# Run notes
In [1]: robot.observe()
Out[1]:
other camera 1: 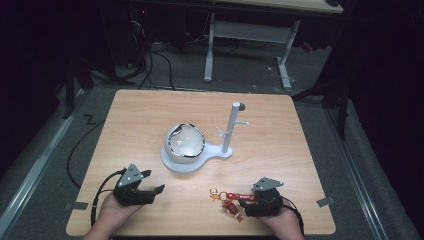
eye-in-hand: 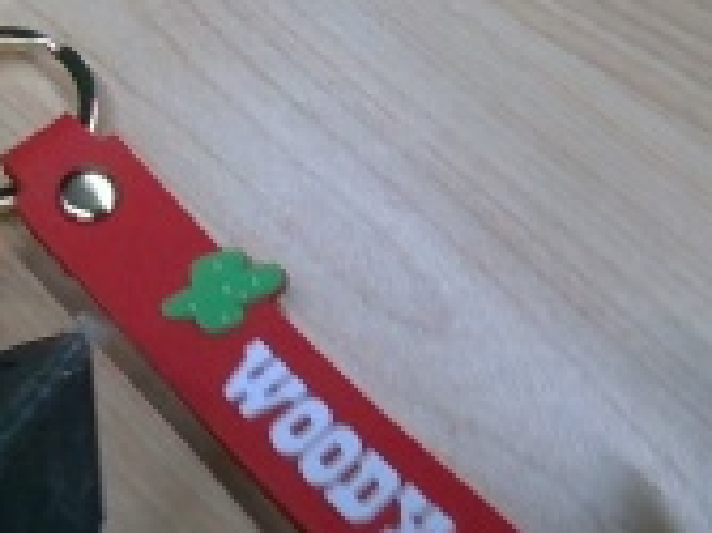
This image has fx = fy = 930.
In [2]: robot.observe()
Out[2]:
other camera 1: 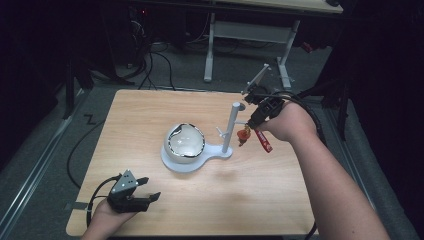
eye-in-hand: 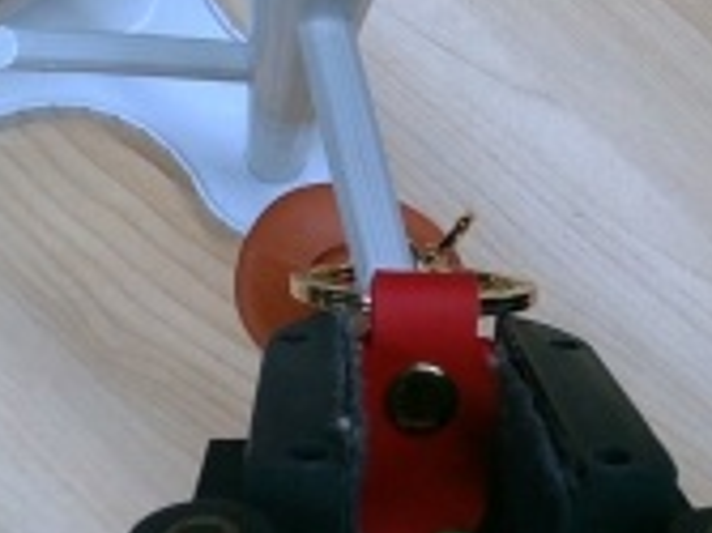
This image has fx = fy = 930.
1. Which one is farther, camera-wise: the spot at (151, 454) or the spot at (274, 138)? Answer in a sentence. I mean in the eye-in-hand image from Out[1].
From the camera's viewpoint, the farther of the spot at (151, 454) and the spot at (274, 138) is the spot at (274, 138).
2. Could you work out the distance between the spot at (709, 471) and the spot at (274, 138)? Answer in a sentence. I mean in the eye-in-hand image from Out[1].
The vector from the spot at (709, 471) to the spot at (274, 138) has a length of 7.4 centimeters.
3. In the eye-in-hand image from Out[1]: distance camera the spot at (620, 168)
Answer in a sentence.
Relative to the camera, the spot at (620, 168) sits at a depth of 13.5 centimeters.
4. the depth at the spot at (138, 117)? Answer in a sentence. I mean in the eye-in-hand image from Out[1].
The camera's distance to the spot at (138, 117) comes out to 13.6 centimeters.
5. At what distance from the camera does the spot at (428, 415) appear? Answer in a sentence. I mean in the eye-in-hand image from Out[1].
Along the camera's viewing axis, the spot at (428, 415) is 11.7 centimeters out.
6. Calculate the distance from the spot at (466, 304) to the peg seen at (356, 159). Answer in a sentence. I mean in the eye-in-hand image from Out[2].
In the real scene, the spot at (466, 304) and the peg seen at (356, 159) are separated by 3.8 centimeters, point to point.
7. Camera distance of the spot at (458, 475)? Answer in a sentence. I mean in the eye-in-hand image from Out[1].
The z-distance from the camera to the spot at (458, 475) is 11.3 centimeters.
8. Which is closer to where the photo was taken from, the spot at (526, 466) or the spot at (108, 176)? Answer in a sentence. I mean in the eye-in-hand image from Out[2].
Of the spot at (108, 176) and the spot at (526, 466), the one nearer the lens is the spot at (526, 466).
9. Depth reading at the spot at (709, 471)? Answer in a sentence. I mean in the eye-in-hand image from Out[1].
Seen from the camera, the spot at (709, 471) lies at a depth of 11.5 centimeters.
